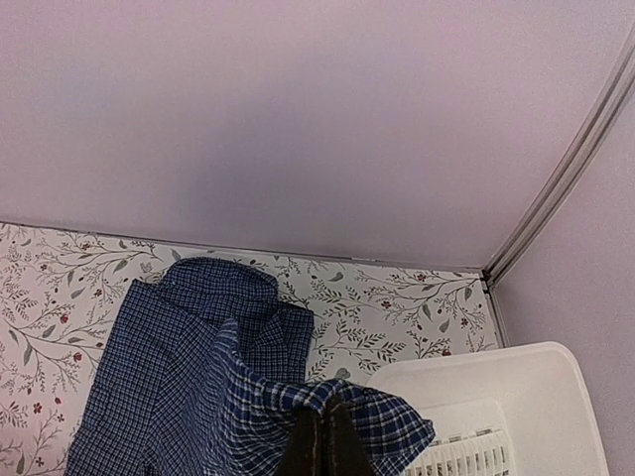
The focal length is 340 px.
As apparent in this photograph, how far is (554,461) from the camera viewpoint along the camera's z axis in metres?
0.288

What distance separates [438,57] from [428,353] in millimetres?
412

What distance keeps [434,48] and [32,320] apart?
27.28 inches

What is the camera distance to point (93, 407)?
0.334 m

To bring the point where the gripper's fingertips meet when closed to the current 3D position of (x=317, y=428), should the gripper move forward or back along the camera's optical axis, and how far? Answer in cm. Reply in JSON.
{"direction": "back", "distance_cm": 2.0}

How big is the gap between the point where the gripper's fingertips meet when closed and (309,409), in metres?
0.013

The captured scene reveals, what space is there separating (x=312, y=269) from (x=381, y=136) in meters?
0.249

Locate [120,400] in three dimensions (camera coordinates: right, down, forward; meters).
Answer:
(-0.257, 0.212, 0.350)

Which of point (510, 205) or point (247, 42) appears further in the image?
point (510, 205)

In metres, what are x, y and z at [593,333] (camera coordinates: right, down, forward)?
(0.392, 0.139, 0.359)

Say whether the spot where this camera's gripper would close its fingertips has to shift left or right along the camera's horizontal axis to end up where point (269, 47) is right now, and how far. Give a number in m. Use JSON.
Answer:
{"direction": "left", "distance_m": 0.056}

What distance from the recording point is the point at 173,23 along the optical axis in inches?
11.66

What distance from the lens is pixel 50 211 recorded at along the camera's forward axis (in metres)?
0.500

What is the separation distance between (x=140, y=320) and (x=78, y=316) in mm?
123

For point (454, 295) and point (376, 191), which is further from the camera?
point (454, 295)

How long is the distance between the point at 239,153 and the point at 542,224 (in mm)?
501

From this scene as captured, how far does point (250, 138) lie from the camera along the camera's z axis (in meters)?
0.415

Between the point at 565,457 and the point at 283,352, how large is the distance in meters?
0.397

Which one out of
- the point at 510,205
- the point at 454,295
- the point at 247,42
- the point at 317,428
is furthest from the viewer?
the point at 454,295

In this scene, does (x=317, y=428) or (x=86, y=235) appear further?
(x=86, y=235)

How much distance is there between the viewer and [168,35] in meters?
0.306

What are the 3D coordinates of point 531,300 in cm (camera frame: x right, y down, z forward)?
(37.7, 11.5, 51.3)

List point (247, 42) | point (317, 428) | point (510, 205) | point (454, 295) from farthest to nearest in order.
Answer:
point (454, 295)
point (510, 205)
point (247, 42)
point (317, 428)

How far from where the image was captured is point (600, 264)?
14.41 inches

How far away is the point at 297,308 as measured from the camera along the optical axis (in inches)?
18.80

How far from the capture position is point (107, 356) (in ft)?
1.251

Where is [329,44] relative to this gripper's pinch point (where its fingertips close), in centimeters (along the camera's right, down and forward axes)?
(1.0, -26.0, 23.2)
